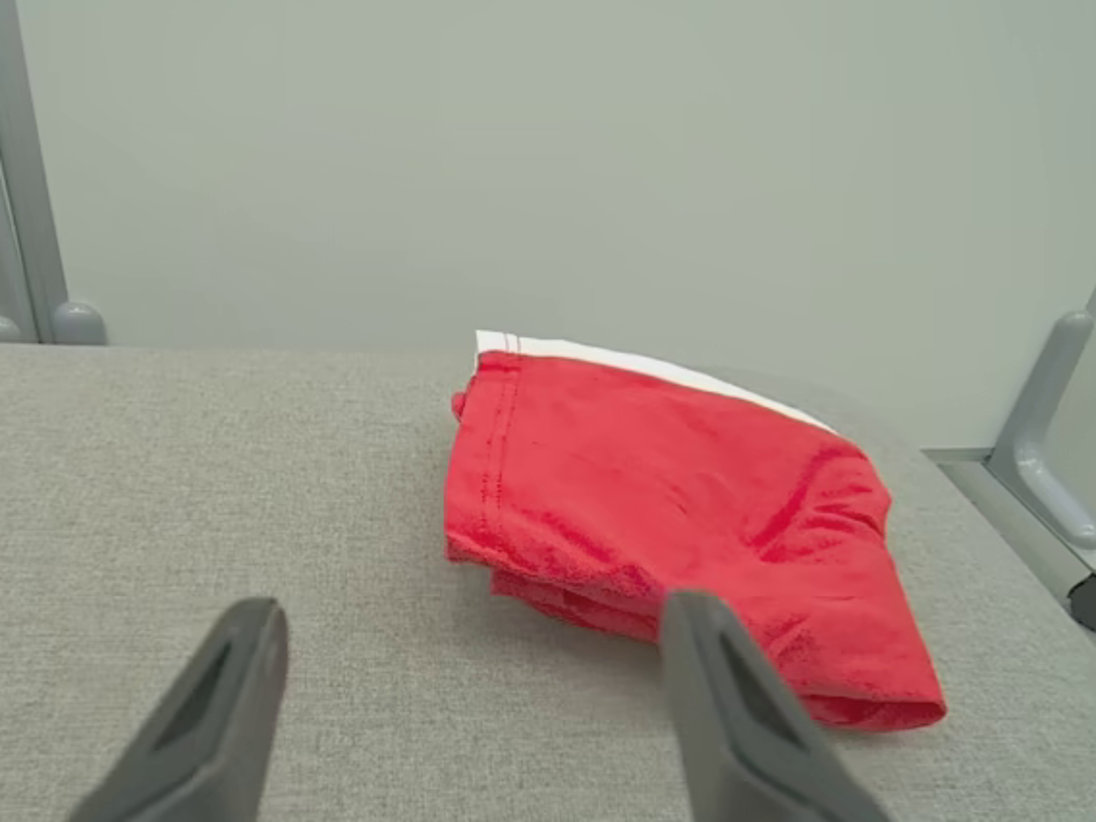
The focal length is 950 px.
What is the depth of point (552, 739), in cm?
27.5
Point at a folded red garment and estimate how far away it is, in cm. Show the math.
Location: (691, 514)
Opposite edges: (454, 425), (908, 605)
Span in pixels = √((908 - 454)² + (605 - 425)²) = 488 px
Actual span ≈ 15.3 cm
Depth = focal length × actual span / span in pixels = 950 × 15.3 / 488 = 29.8 cm
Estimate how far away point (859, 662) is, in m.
0.268
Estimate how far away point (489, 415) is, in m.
0.334
